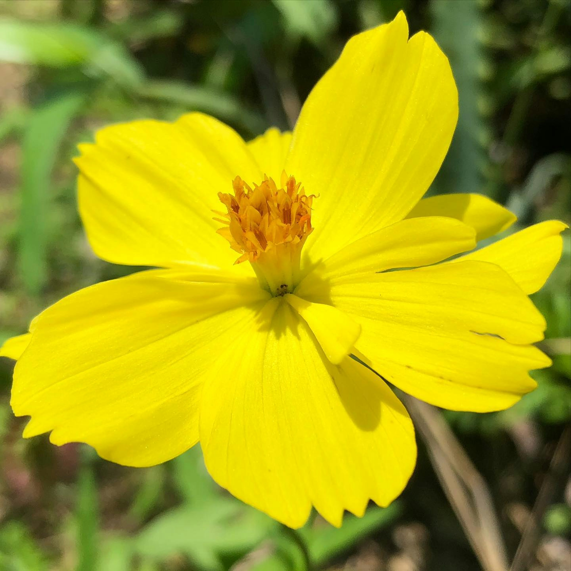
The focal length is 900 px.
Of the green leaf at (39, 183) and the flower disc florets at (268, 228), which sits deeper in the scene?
the green leaf

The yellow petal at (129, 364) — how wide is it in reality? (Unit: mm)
approximately 18 millimeters

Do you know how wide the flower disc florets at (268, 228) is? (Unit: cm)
approximately 0.9 centimeters

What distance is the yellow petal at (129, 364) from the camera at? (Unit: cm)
approximately 8.8 centimeters

